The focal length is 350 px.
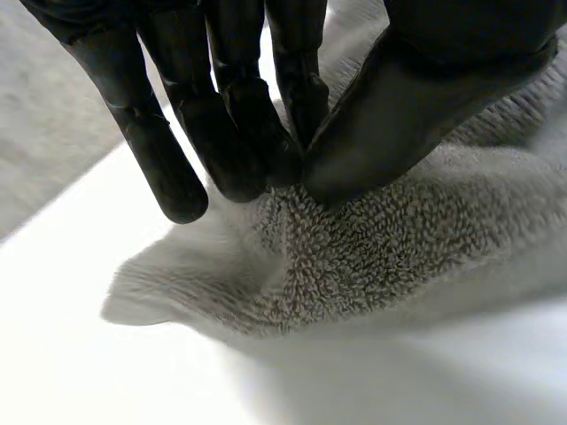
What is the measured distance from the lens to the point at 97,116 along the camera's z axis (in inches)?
24.64

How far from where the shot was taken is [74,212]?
49.6 cm

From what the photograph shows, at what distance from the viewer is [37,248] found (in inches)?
18.04

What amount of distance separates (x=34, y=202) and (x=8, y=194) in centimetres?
3.7

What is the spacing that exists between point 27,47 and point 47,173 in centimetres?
19.8

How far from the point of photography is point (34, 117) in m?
0.56

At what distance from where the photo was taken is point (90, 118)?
2.027 feet

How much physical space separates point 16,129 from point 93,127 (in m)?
0.11

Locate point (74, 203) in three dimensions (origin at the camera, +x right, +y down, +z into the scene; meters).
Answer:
(-0.319, -0.019, 0.526)

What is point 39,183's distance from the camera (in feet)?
1.87

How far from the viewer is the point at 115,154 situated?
0.62 metres

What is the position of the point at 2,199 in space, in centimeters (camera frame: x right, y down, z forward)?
(-44.0, -2.5, 53.7)

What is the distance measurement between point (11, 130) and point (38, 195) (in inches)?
4.19

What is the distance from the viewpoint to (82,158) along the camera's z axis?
0.61m

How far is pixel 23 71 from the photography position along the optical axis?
54.3 cm

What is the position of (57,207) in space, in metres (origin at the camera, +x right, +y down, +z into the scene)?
(-0.359, -0.012, 0.546)
